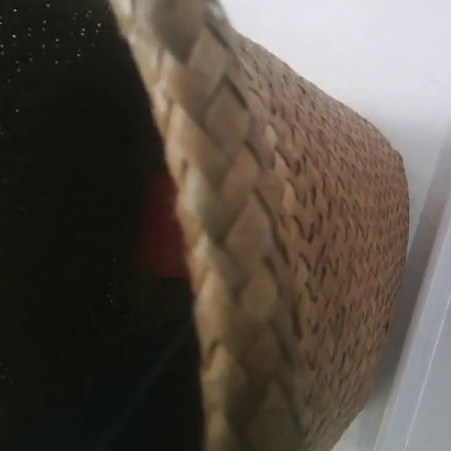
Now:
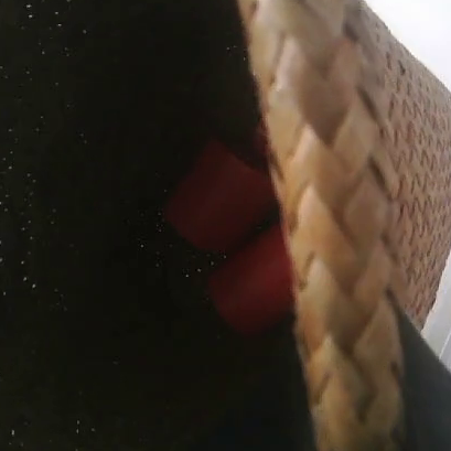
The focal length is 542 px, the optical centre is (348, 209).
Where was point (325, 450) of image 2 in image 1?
on the gripper
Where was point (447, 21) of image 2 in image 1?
out of view
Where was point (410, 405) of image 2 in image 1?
on the gripper
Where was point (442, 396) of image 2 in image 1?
on the gripper
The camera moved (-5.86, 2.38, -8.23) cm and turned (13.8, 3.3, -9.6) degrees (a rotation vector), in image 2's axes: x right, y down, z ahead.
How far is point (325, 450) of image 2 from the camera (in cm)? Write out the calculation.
Same point in image 1: it moves with the camera, so can't triangulate
Estimated depth ≈ 6.6 cm
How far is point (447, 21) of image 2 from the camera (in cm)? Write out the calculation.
Same point in image 1: out of view, so can't triangulate
Estimated depth ≈ 44.9 cm
